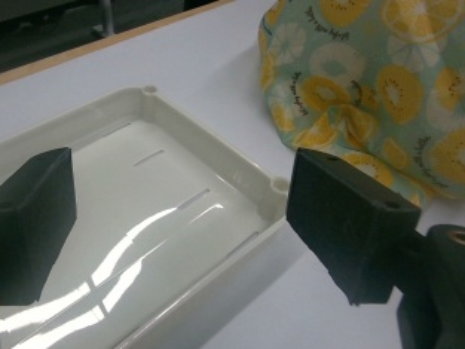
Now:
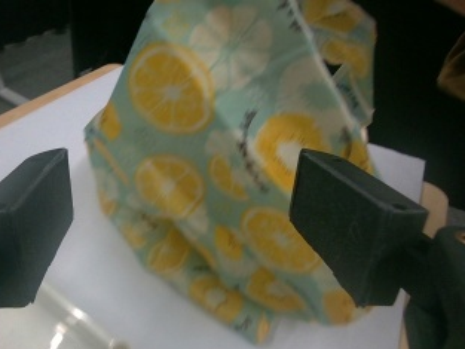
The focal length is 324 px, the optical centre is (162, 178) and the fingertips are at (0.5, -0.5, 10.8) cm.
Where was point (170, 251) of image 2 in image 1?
[317, 134]
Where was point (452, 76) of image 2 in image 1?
out of view
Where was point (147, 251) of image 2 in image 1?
[294, 134]
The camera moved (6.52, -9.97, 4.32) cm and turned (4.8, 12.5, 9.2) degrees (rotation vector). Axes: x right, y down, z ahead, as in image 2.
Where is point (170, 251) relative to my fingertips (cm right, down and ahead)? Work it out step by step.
Same point in image 1: (317, 134)
Lens distortion: small
Without the rotation = (317, 134) rotated by (-4.8, -12.5, -9.2) degrees = (230, 147)
Parallax in y = 147 - 251 = -104 px
Pixels from centre = 147 - 178 = -31 px
Depth = (focal length * move down - pixels from centre * move ahead) / parallax = (324 * (-9.97) - (-31) * 4.32) / (-104) = (-3230.28 - (-133.92)) / (-104) = -3096.36 / (-104) = 29.8 cm
Right of the camera = (x - centre x) * depth / focal length = (170 - 162) * 29.8 / 324 = 0.7 cm
Down from the camera = (y - centre y) * depth / focal length = (251 - 178) * 29.8 / 324 = 6.7 cm
Offset = (right, down, depth) - fingertips = (0.7, 6.7, 29.8) - (0.5, -0.5, 10.8) = (0.2, 7.2, 19.0) cm
If I closed now, would that point be between the fingertips? no
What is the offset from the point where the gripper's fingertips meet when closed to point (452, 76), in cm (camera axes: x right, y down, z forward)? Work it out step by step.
Same point in image 1: out of view, so can't triangulate
Depth ~ 24.6 cm
Right of the camera ~ 22.3 cm
Down from the camera ~ -7.8 cm
Offset = (right, down, depth) - fingertips = (22.3, -7.8, 24.6) - (0.5, -0.5, 10.8) = (21.8, -7.3, 13.8) cm
If I closed now, would that point be between the fingertips? no
